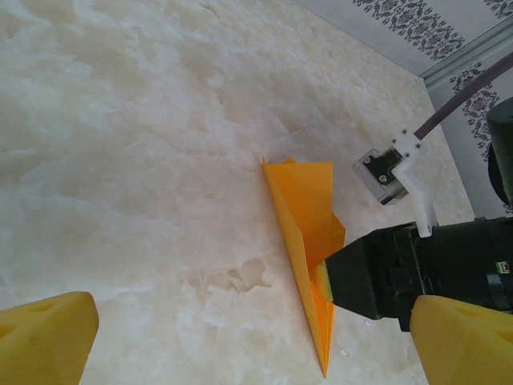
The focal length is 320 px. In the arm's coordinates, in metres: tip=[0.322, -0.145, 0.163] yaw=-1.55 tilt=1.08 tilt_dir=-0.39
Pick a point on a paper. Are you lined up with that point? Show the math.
Paper: at (300, 186)
Where the gripper would land if lowered vertically: (114, 336)
Gap right in the image: about 0.130 m
Gap up in the image: about 0.132 m
Image right, in the arm's axes = (cos(yaw), sin(yaw)) = (cos(-1.55), sin(-1.55)) = (0.021, -1.000)
Image up, in the arm's axes = (-sin(yaw), cos(yaw)) = (1.000, 0.021)
Move = gap right * image right + gap up * image up = 0.130 * (0.021, -1.000) + 0.132 * (1.000, 0.021) = (0.135, -0.127) m
Target = tip + move = (0.322, -0.145) + (0.135, -0.127) = (0.457, -0.272) m
Length of the move = sqrt(0.135^2 + (-0.127)^2) = 0.185 m
Lined up (within 0.02 m)? 0.185 >= 0.02, so no
